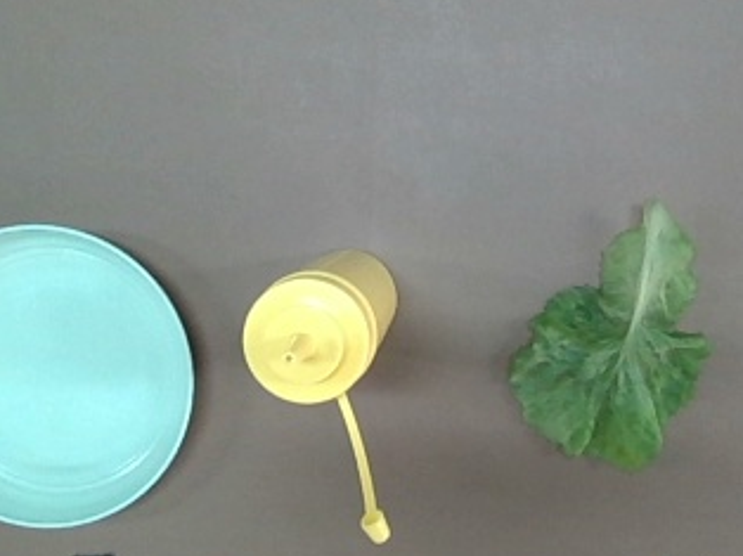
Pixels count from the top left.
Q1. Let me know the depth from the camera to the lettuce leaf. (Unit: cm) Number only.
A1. 58.1

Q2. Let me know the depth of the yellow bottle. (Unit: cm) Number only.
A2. 43.6

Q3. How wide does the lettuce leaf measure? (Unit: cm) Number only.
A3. 14.0

